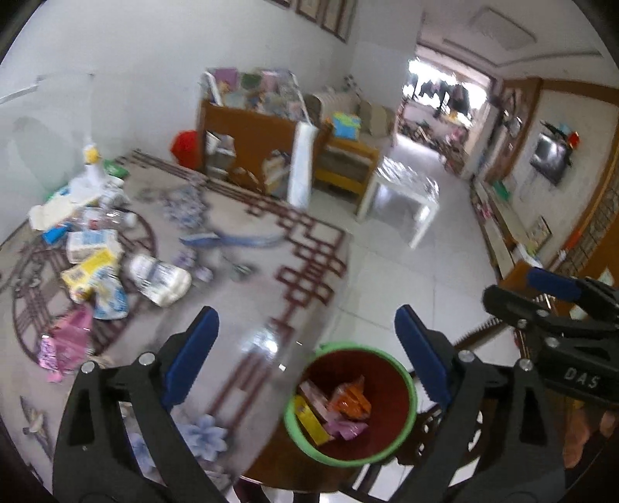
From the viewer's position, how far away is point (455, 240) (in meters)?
2.04

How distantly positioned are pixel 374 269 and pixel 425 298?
412mm

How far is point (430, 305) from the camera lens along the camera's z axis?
138.6 cm

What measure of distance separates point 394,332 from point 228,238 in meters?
1.11

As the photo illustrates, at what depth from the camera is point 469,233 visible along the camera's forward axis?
2217 mm

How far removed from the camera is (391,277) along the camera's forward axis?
152.1cm

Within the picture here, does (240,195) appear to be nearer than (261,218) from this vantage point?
No

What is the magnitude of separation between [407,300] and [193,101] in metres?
1.65

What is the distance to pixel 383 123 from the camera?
2.73 metres

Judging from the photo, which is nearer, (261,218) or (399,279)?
(261,218)

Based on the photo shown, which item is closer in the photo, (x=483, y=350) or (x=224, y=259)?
(x=224, y=259)

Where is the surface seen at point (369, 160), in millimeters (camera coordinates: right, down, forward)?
(492, -652, 1776)

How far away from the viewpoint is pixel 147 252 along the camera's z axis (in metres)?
0.39

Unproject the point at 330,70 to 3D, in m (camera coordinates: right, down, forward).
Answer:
(0.254, -1.942, 2.174)

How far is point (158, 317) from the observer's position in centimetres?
30.5

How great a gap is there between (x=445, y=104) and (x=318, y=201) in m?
4.41

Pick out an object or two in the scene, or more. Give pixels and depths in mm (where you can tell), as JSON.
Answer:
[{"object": "patterned table", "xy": [240, 294], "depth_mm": 372}, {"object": "yellow drink carton", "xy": [310, 420], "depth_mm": 421}, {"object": "crumpled white cup", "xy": [161, 277], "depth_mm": 324}, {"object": "pink wrapper", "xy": [66, 344]}, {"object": "small white table", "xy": [409, 178], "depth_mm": 1738}, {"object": "green-rimmed red bin", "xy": [410, 381], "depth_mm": 367}]

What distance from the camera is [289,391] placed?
11.46 inches
